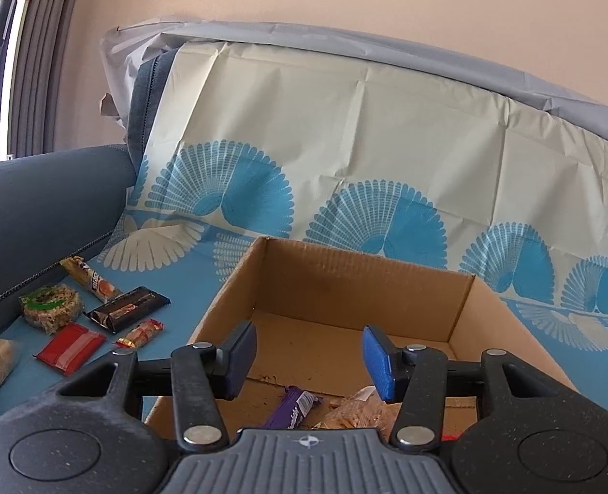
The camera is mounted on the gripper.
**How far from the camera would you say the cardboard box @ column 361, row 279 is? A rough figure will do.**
About 43 cm

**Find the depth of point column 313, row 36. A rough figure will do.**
About 66 cm

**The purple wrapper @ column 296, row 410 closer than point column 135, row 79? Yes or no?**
Yes

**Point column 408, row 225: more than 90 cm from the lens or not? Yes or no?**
No

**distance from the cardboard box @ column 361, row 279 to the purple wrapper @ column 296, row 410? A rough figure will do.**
About 20 cm

